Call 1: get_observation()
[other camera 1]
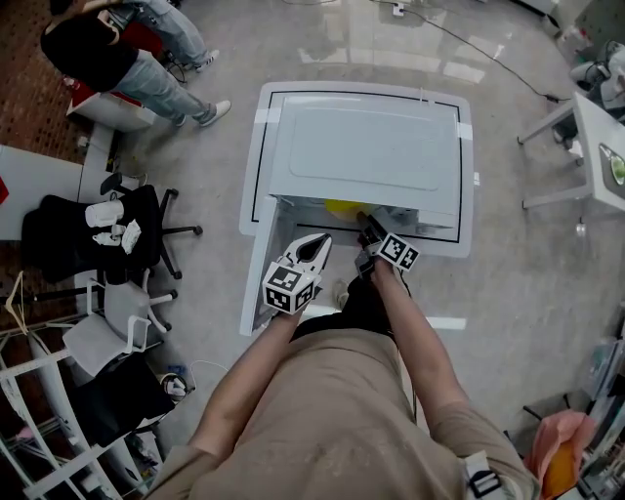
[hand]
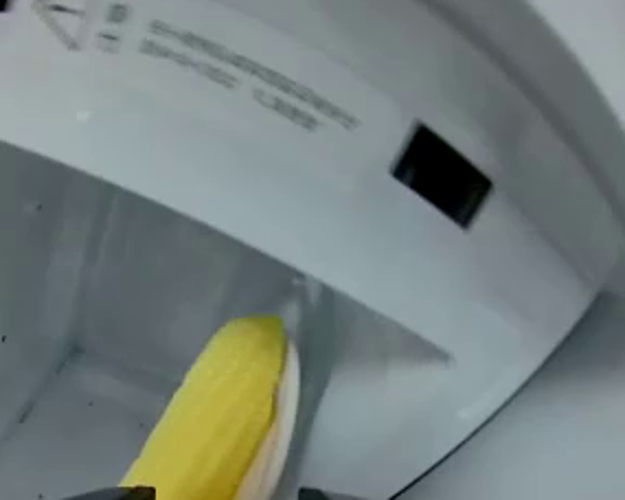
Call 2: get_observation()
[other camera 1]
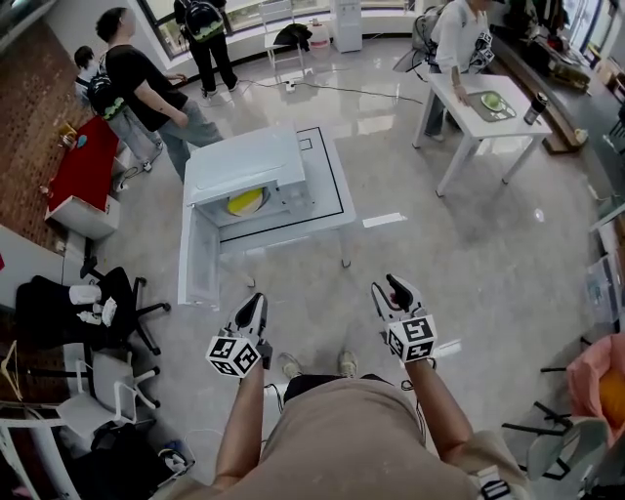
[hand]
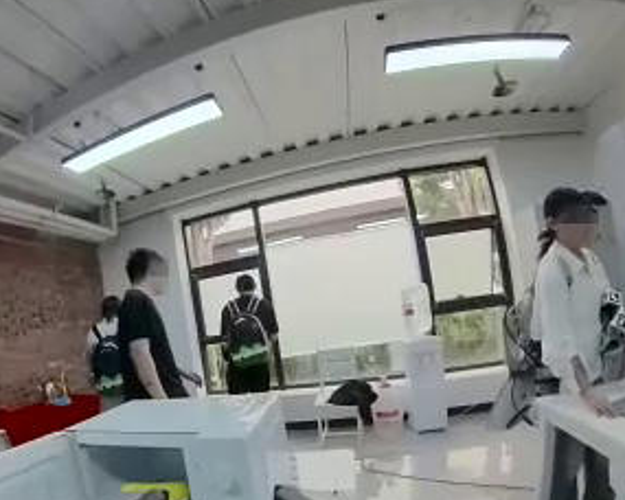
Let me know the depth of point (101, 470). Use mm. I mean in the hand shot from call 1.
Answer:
around 220 millimeters
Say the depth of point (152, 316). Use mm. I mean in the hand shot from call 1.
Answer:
around 328 millimeters
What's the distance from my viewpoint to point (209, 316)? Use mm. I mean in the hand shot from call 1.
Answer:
around 332 millimeters
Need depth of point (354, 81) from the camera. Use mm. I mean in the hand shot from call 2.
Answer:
around 2698 millimeters
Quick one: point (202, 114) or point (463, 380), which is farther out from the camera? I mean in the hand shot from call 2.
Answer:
point (463, 380)
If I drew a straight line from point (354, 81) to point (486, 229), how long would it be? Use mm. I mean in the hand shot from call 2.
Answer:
around 2138 millimeters
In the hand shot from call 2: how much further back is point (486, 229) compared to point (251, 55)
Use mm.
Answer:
around 1557 millimeters
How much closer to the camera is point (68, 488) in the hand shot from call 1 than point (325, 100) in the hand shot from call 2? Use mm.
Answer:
2687 millimeters
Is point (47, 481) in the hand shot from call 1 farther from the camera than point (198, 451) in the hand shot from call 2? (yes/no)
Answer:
no
